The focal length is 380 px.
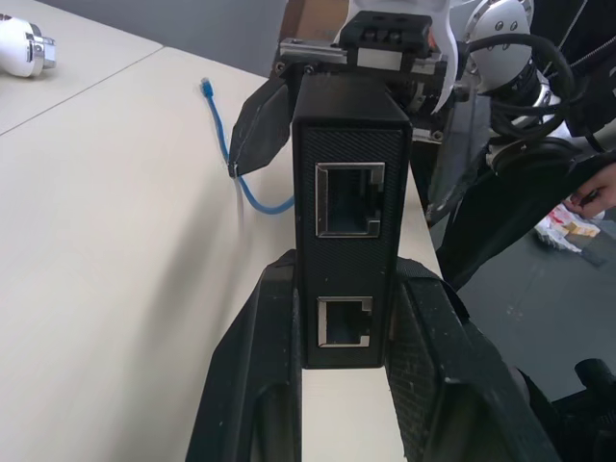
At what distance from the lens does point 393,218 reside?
74 millimetres

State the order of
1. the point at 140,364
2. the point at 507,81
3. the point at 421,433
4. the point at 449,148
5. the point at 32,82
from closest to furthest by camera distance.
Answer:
the point at 421,433 < the point at 449,148 < the point at 140,364 < the point at 507,81 < the point at 32,82

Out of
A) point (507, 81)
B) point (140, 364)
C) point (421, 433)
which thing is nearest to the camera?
point (421, 433)

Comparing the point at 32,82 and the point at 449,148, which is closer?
the point at 449,148

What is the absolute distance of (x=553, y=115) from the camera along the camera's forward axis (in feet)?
0.963

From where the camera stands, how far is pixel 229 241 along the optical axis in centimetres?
29.2

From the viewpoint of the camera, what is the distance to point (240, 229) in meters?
0.305

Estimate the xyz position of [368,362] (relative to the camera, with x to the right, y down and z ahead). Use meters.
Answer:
(0.014, 0.029, 0.085)

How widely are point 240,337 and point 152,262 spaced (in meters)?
0.208

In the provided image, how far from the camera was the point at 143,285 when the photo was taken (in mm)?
237

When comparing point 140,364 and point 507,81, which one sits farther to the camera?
point 507,81

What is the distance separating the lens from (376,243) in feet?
0.247

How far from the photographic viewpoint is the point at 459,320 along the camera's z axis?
69 mm

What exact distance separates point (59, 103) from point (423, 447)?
438mm

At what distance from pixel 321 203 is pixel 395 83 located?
0.101 m

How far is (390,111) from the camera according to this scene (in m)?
0.075

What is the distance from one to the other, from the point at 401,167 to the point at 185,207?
26.1 centimetres

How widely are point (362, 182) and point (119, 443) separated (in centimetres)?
16.9

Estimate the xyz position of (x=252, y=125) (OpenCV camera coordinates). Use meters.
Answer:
(-0.019, -0.038, 0.133)

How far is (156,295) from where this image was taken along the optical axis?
234 millimetres

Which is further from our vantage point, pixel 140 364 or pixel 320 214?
pixel 140 364

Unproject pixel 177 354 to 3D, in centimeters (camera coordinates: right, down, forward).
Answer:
(-7.2, 6.7, 20.9)

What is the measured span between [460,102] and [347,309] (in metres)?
0.113
